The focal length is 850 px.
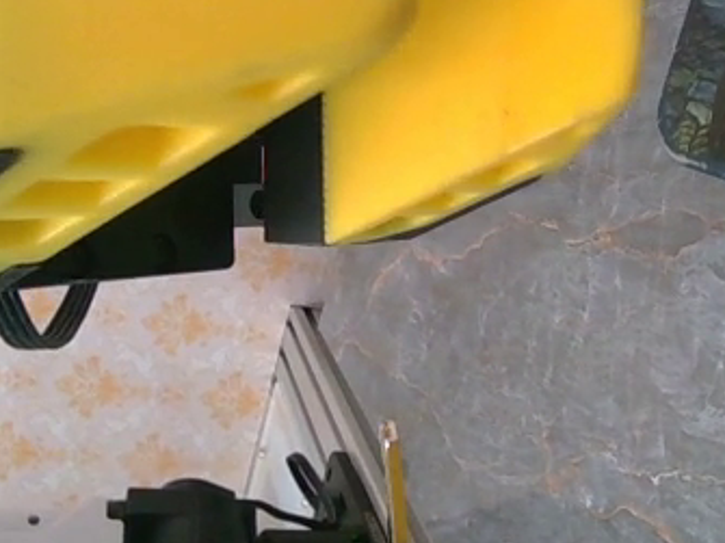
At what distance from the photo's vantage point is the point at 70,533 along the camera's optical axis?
41.9cm

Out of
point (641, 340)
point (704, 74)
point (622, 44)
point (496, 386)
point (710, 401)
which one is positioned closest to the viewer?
point (622, 44)

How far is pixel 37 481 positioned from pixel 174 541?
1.213 feet

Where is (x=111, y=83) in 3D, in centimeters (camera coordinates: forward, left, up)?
(6.6, 1.9, 1.4)

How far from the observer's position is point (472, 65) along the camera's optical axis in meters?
0.12

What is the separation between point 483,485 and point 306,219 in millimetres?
270

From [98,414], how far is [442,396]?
1.332ft

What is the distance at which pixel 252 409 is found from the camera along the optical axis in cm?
78.1

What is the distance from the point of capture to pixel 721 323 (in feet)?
0.85

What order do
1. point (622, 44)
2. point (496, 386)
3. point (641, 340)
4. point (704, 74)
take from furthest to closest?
1. point (496, 386)
2. point (641, 340)
3. point (704, 74)
4. point (622, 44)

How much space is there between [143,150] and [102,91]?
0.01 metres

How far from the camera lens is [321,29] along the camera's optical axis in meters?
0.07

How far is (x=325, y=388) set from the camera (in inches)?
24.51

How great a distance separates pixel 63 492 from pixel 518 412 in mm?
532

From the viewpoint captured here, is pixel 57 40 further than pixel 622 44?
No

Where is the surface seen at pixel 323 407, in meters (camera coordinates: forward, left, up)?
(0.622, 0.028, -0.101)

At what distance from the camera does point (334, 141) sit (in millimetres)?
140

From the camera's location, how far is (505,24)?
0.12 m

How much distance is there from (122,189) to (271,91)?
2.1 cm

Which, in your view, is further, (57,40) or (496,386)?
(496,386)

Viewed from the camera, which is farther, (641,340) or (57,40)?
(641,340)

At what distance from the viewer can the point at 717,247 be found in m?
0.27

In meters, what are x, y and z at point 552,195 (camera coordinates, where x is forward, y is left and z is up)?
(0.368, -0.084, 0.033)
